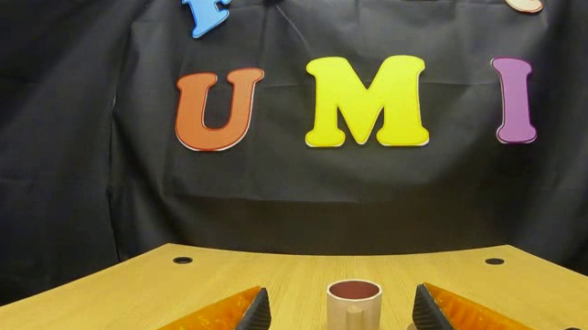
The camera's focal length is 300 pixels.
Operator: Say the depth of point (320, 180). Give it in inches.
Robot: 30.5 inches
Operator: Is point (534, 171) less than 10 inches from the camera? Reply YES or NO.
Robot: NO
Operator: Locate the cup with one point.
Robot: (353, 314)
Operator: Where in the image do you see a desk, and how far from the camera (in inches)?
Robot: (129, 292), 17.3 inches
